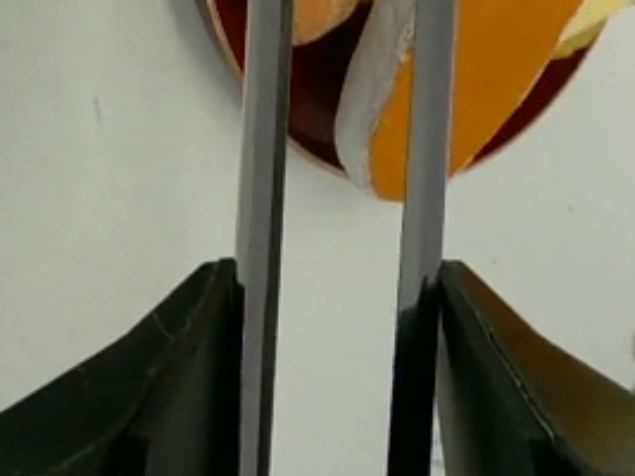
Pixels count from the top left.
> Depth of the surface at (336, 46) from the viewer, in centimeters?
39.0 cm
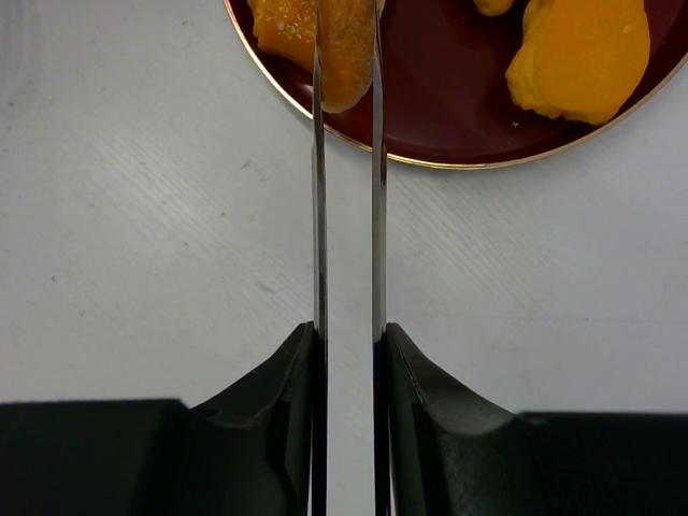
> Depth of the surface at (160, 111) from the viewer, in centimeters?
27.8 cm
